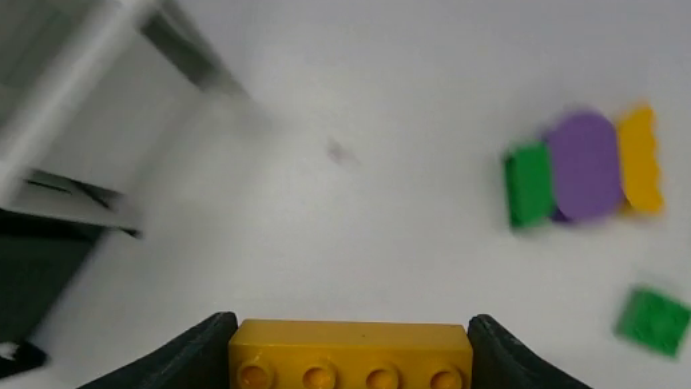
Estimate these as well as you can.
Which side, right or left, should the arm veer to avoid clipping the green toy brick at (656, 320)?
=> left
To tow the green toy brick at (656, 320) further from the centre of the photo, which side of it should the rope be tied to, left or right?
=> right
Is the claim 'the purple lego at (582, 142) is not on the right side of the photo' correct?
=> no
